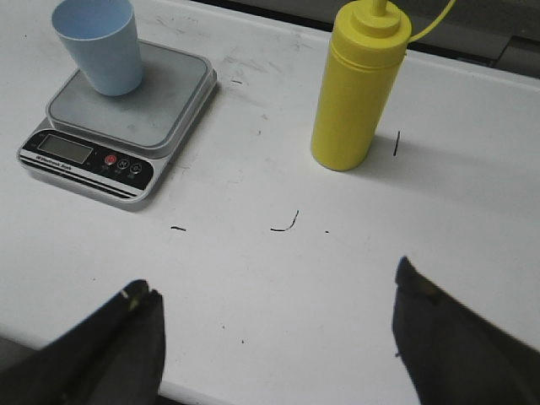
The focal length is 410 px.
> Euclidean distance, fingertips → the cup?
About 41.3 cm
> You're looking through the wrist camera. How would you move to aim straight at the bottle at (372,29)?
Right 7.5 cm, then up 7.6 cm
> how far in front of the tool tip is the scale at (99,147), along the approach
About 32.3 cm
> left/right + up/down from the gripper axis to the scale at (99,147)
Left 17.9 cm, then down 3.7 cm
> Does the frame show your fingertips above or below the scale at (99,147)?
Below
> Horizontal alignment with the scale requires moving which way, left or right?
Left
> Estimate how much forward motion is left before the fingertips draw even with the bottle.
About 24.4 cm
